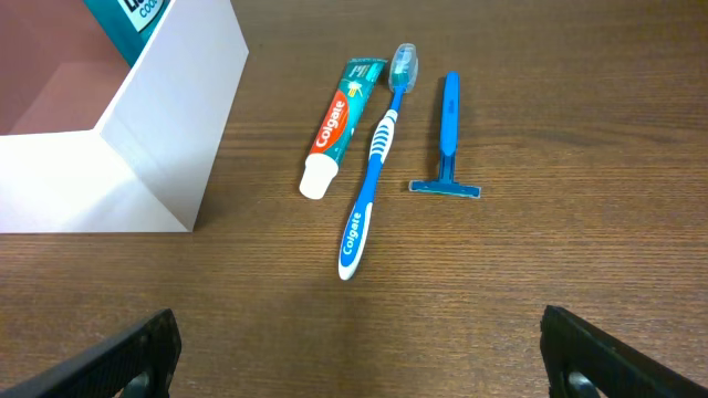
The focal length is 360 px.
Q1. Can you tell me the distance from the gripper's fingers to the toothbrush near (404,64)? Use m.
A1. roughly 0.226 m

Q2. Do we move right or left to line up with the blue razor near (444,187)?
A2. right

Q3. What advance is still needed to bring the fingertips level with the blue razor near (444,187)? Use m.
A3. roughly 0.135 m

